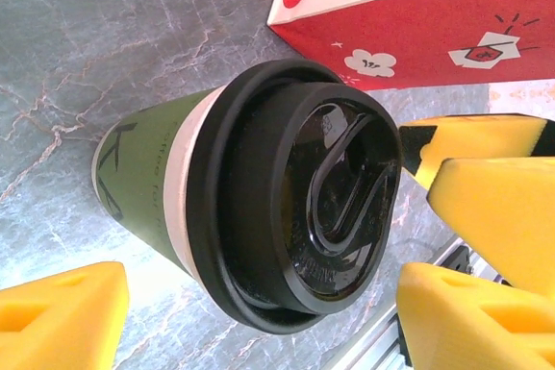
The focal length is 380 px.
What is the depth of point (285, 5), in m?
0.266
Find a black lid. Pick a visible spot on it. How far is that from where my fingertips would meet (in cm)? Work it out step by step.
Where the fingertips would meet: at (261, 280), depth ≈ 9.4 cm
Black lid: at (294, 172), depth ≈ 11.1 cm
Ahead = object depth - fingertip depth = 11.1 - 9.4 = 1.7 cm
Right of the fingertips ≈ 1.0 cm
Down from the fingertips ≈ -2.5 cm
Distance = √(ahead² + right² + down²) = √(1.7² + 1.0² + (-2.5)²) = 3.2 cm
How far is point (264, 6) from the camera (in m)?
0.270
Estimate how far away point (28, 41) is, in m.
0.171
